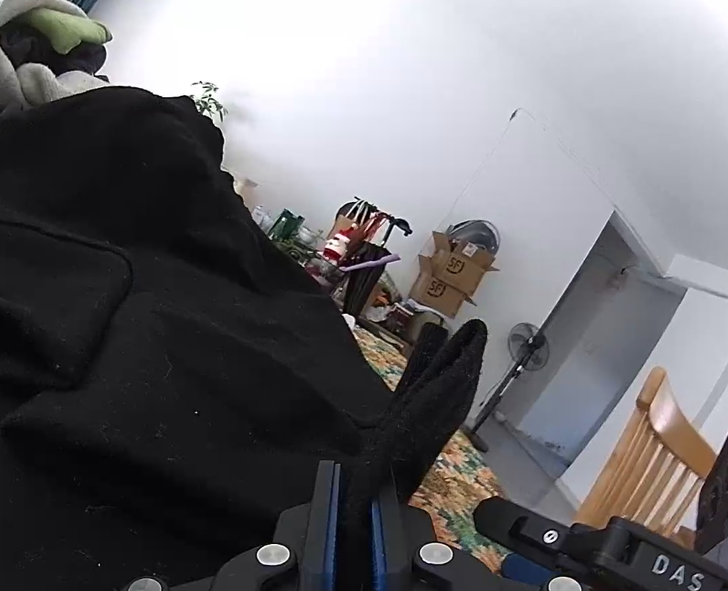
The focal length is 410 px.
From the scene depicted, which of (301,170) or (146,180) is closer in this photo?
(146,180)

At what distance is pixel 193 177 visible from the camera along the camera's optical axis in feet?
1.252

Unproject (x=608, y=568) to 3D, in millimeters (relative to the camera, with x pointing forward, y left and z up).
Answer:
(91, -78, -80)

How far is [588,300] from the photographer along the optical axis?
3.560 metres

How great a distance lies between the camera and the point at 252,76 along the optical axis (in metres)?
2.340

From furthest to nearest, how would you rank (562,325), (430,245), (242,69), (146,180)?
(562,325), (430,245), (242,69), (146,180)

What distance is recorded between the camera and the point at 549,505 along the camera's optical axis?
100.12 inches

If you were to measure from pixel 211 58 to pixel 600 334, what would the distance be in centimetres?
408.0

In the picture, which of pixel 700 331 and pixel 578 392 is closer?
pixel 700 331

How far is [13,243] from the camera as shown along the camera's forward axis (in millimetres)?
156

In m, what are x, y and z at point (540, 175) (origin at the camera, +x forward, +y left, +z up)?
(2.852, -1.322, 0.952)

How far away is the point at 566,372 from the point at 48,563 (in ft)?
13.621

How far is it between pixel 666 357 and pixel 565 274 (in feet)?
3.923

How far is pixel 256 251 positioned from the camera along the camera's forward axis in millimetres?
434

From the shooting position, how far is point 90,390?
0.358ft

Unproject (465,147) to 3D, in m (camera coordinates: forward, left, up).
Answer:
(2.715, -0.697, 1.051)

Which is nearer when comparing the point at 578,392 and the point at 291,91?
the point at 291,91

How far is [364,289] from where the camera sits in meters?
2.141

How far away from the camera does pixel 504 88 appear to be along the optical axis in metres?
2.647

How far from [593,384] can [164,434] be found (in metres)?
4.272

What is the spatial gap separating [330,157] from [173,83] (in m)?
1.169

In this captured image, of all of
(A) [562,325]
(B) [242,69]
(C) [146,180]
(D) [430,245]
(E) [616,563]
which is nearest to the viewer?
(E) [616,563]

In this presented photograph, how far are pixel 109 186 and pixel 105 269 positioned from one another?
17.8 centimetres
